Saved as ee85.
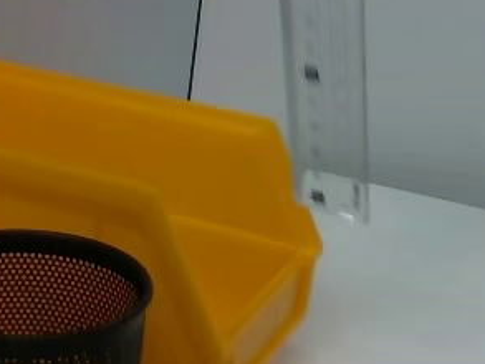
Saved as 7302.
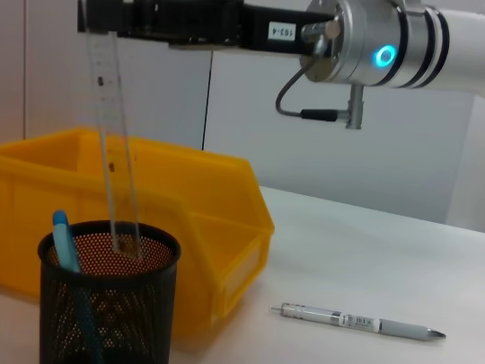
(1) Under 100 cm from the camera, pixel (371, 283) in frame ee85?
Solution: yes
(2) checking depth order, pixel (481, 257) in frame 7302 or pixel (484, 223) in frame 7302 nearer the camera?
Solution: pixel (481, 257) in frame 7302
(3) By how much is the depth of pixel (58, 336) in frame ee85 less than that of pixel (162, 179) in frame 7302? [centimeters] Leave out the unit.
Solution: 22.8
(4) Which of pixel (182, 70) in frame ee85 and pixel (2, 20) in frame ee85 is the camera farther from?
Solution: pixel (182, 70) in frame ee85
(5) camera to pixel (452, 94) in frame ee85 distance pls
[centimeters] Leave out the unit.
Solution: 84.7
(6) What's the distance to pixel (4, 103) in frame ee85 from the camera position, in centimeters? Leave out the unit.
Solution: 54.4
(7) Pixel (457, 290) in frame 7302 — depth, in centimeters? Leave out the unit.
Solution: 57.3
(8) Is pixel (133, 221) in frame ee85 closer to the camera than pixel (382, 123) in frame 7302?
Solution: yes
